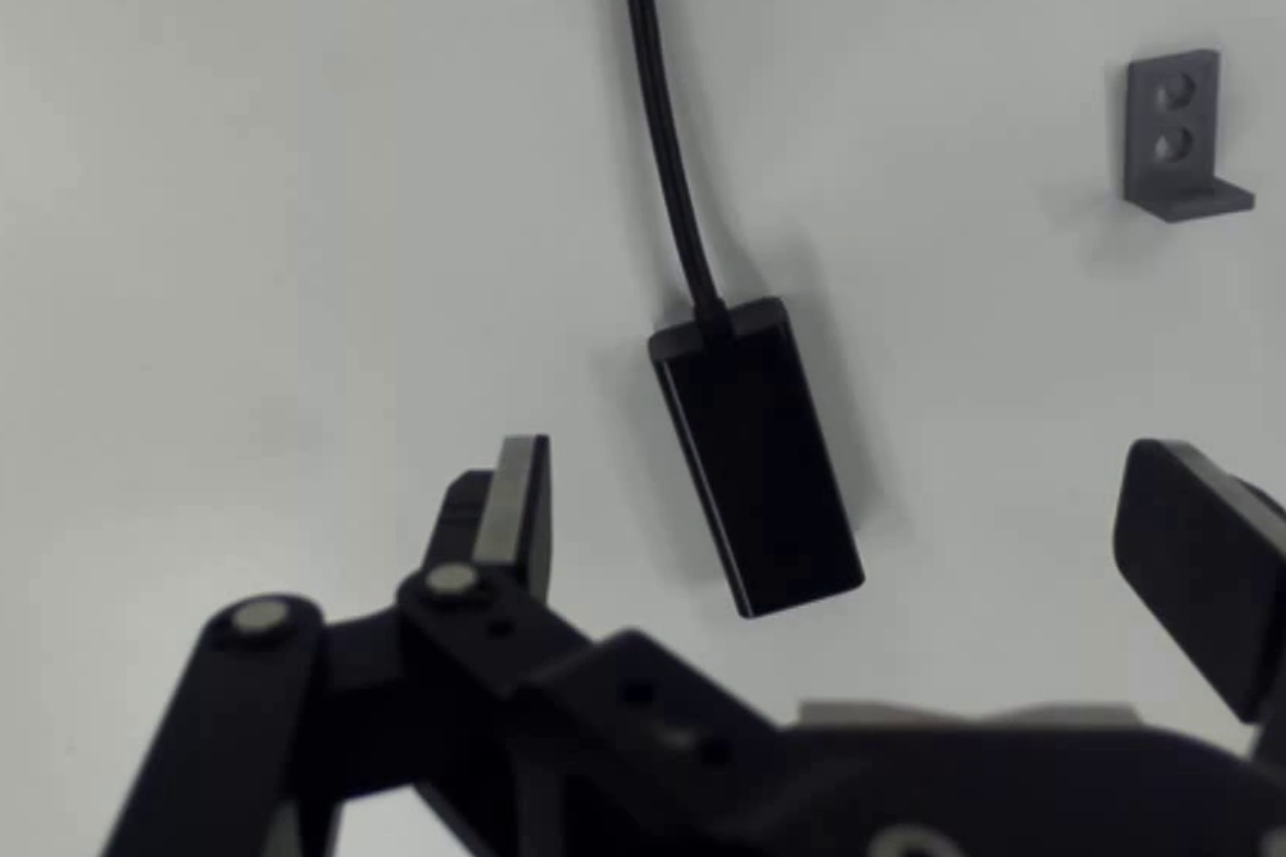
(1) Let's figure out how wide the small black adapter @ [724, 359] is.
Solution: 0.026 metres
(2) how far away is the small black adapter @ [724, 359] from the camera in this shot
Solution: 0.196 metres
